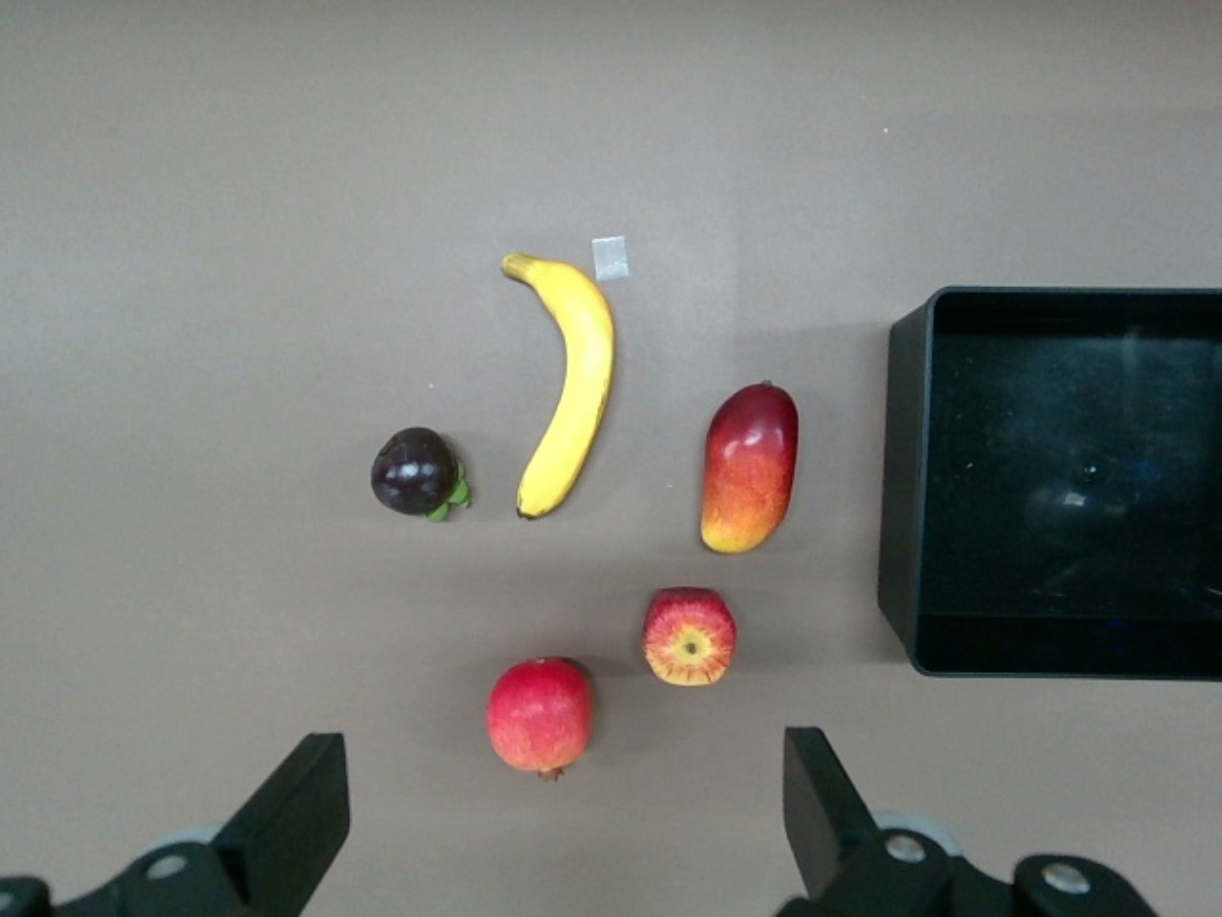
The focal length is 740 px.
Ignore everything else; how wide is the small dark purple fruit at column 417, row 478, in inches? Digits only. 2.3
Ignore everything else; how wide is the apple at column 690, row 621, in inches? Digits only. 2.5
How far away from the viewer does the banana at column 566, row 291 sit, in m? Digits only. 0.514
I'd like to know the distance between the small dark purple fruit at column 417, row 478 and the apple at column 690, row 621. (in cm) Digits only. 21.1
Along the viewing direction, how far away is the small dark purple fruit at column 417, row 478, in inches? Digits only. 20.0
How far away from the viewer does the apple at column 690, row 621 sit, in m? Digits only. 0.503
